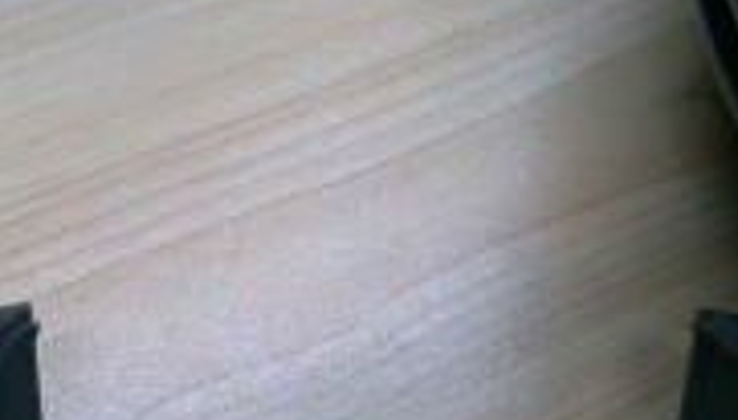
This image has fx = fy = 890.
What's the range from the camera to point (593, 267)? Measure in meters.
0.123

I want to know how far point (340, 246) is from the camera. Measure in meters.
0.122

Looking at this photo, what's the depth of point (128, 205)? Measure in meters.
0.122

Looking at this photo, is point (10, 205) or point (201, 22) farther from where the picture was taken?
point (201, 22)

What's the camera depth reading for point (344, 103)? Measure in meters.
0.137

What's the distance between point (10, 205) and point (593, 267)? Measure in meters.
0.081

what is distance of point (320, 254) to the camera
Measure in meters.
0.120

